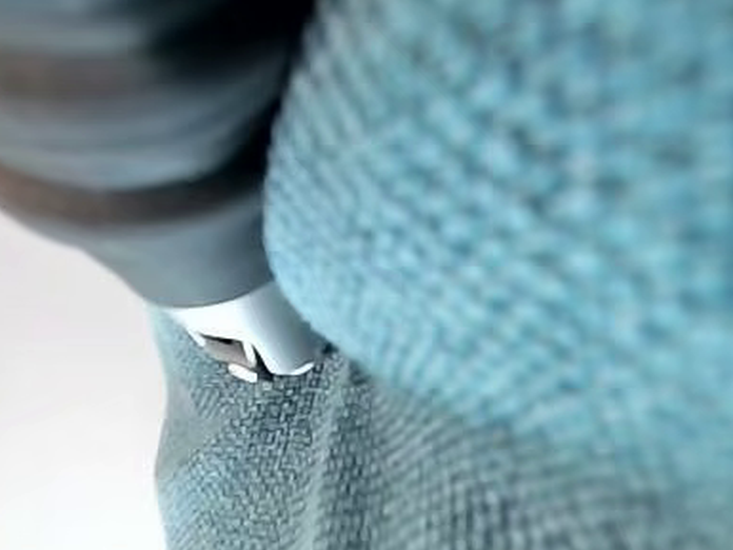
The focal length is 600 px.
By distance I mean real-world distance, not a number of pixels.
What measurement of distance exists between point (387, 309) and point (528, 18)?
3.7 centimetres

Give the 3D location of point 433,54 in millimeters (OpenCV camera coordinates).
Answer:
(6, -20, 54)

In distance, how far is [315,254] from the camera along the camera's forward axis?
77 mm

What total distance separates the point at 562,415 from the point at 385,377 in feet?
0.092

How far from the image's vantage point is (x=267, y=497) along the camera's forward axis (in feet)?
0.351

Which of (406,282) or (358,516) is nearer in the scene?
(406,282)

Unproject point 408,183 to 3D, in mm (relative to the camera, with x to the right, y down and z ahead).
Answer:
(4, -10, 62)

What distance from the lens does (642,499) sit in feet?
0.210

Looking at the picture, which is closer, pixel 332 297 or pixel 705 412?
pixel 705 412

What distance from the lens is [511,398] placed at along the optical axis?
2.76 inches

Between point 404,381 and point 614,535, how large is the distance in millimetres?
31

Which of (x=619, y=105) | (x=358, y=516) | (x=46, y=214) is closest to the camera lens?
(x=619, y=105)

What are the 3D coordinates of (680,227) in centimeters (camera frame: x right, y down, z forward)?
(2.6, -0.4, 5.1)

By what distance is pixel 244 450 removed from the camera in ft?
0.366

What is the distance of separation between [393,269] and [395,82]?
2.2 centimetres

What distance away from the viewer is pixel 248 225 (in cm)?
8.0

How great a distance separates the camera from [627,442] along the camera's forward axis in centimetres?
6.3

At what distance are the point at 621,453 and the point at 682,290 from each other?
0.83 inches

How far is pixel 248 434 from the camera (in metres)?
0.111

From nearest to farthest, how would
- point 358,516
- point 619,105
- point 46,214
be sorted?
1. point 619,105
2. point 46,214
3. point 358,516

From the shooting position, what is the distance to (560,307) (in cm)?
6.0

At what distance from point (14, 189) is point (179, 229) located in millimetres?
20
